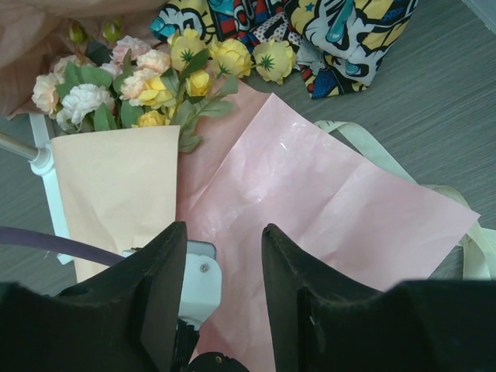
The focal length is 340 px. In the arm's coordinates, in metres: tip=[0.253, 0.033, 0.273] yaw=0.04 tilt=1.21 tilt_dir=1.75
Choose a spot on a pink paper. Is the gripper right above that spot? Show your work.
Pink paper: at (270, 172)
Going straight down, the gripper lands at: (307, 271)
Gap right in the image ≈ -0.036 m
Gap up in the image ≈ 0.123 m
Image right, in the arm's axes = (cos(yaw), sin(yaw)) = (cos(0.04), sin(0.04)) = (0.999, 0.040)
Image up, in the arm's axes = (-sin(yaw), cos(yaw)) = (-0.040, 0.999)
Move = gap right · image right + gap up · image up = -0.036 · (0.999, 0.040) + 0.123 · (-0.040, 0.999) = (-0.041, 0.121) m
New position = tip + move = (0.253, 0.033) + (-0.041, 0.121) = (0.212, 0.154) m
Distance to move = √((-0.041)² + 0.121²) = 0.128 m
Lined up (within 0.02 m)? 0.128 ≥ 0.02, so no
